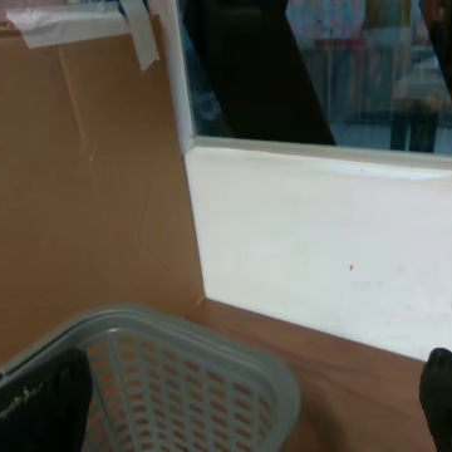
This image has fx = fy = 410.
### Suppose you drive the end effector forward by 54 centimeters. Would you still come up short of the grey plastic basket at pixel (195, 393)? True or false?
False

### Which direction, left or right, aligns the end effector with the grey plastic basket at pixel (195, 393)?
Left

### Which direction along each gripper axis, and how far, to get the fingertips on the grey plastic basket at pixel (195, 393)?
Left: 6.8 centimeters; down: 31.7 centimeters; forward: 27.4 centimeters

